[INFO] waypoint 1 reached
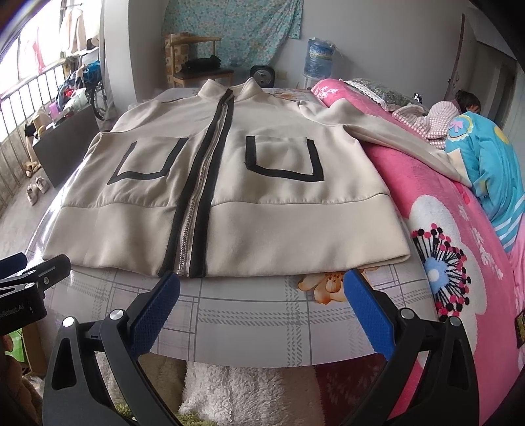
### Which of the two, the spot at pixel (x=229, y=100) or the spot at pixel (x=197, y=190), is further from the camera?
the spot at pixel (x=229, y=100)

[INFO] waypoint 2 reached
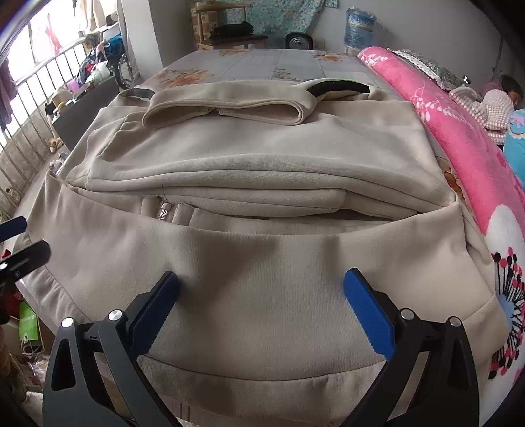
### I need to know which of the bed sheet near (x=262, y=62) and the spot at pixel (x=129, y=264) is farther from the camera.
the bed sheet near (x=262, y=62)

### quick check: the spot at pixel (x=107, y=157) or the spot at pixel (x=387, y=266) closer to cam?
the spot at pixel (x=387, y=266)

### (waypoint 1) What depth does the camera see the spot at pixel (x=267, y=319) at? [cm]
16.8 centimeters

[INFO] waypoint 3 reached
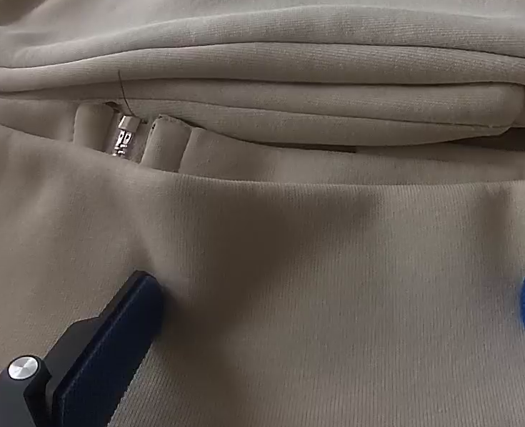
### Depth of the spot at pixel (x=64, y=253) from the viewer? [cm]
12.8 centimeters

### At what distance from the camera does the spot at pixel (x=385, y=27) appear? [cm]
11.3 centimeters

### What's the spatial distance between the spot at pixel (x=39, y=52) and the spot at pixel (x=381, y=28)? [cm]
12.7 centimeters

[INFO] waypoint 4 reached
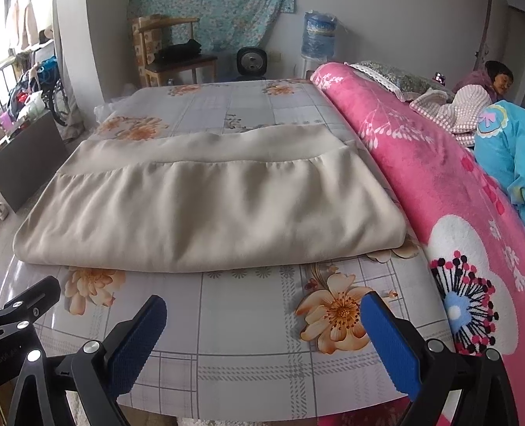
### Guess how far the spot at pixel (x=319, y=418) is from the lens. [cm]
14.5 centimeters

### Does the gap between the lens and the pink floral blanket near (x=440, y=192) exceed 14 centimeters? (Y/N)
Y

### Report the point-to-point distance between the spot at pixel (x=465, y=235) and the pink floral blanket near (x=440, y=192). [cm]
8.2 centimeters

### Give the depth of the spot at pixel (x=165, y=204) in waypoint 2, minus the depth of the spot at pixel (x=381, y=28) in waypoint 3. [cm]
2.0 centimeters

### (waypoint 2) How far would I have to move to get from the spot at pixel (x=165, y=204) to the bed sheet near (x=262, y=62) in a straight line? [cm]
42.3 centimeters

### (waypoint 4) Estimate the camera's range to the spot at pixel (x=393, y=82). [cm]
59.1 centimeters

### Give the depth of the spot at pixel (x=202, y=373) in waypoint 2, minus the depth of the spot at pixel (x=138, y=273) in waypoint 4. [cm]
-14.8 centimeters

